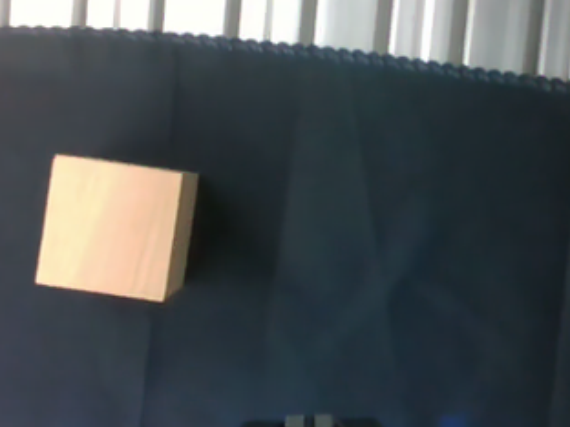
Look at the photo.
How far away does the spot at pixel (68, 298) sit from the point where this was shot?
~44.0 centimetres.
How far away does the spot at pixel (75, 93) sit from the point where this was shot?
~43.2 centimetres.
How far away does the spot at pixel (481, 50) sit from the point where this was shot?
~42.5 centimetres.
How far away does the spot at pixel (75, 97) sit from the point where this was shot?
~43.3 centimetres.
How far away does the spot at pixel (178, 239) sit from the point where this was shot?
~39.5 centimetres.
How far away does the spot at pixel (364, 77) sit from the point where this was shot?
~42.6 centimetres.
